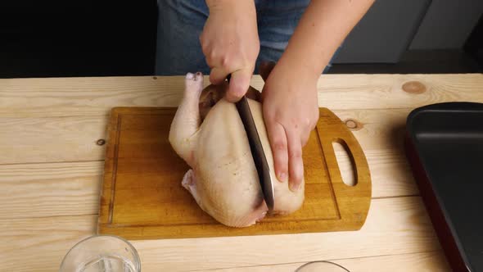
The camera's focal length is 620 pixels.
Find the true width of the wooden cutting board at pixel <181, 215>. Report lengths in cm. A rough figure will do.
Roughly 20 cm.
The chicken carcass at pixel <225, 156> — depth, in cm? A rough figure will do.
Roughly 85 cm.
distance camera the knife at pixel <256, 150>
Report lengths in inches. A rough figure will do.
Roughly 34 in.
